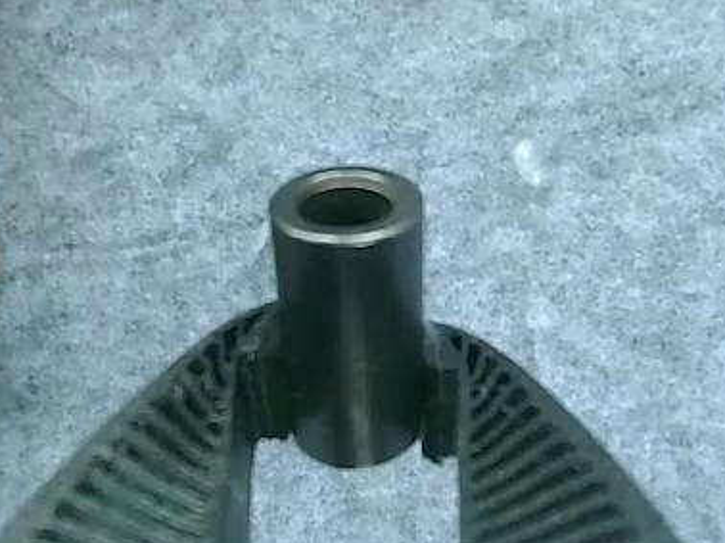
How wide does the hand have to open to take the black cylindrical metal sleeve at pixel <334, 307>?
I'd estimate 1.8 cm.

From the image, estimate how long the black cylindrical metal sleeve at pixel <334, 307> really is.
Somewhere around 3.9 cm.

